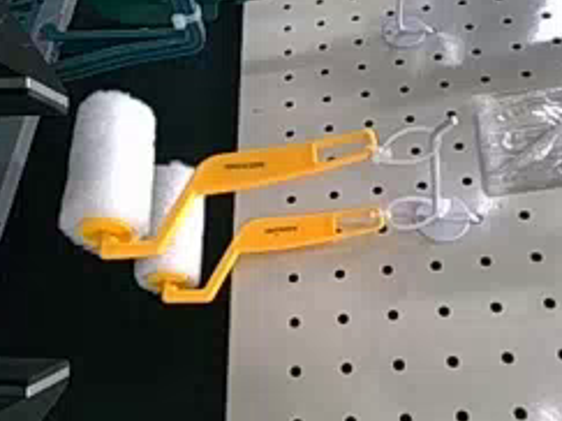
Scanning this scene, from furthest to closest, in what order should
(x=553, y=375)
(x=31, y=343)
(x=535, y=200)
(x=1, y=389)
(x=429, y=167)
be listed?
(x=31, y=343), (x=429, y=167), (x=535, y=200), (x=553, y=375), (x=1, y=389)

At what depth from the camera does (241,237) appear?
1.058 feet

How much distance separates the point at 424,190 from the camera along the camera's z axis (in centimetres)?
33.0

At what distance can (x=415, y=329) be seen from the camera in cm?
28.3

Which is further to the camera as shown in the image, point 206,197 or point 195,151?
point 195,151

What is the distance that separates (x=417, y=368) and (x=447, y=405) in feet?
0.079

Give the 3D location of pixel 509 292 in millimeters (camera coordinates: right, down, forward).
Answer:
(131, 47, 284)

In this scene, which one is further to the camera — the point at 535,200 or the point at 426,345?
the point at 535,200

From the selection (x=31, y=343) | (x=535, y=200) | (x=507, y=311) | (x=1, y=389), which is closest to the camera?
(x=1, y=389)

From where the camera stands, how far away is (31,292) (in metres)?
0.390

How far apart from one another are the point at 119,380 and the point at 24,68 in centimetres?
25.9

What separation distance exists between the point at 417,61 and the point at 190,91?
0.187 m

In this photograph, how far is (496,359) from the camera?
266 mm

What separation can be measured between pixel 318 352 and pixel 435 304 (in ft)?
0.243

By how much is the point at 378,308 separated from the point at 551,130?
0.435ft

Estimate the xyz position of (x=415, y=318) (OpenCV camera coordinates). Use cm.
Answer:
(7.7, 6.2, 28.6)

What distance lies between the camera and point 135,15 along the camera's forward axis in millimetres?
364

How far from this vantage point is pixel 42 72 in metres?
0.143

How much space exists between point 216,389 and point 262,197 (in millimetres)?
131

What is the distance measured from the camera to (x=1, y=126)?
0.315m

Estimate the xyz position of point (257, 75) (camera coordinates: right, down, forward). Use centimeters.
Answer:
(-1.9, -10.9, 41.2)

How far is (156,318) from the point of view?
1.168 feet

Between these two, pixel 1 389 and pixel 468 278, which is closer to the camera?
pixel 1 389
